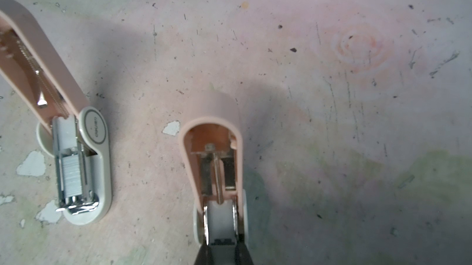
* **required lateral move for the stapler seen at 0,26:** left
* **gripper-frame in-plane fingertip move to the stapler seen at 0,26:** 98 mm to the left / 91 mm up
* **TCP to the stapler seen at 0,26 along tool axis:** 41 mm
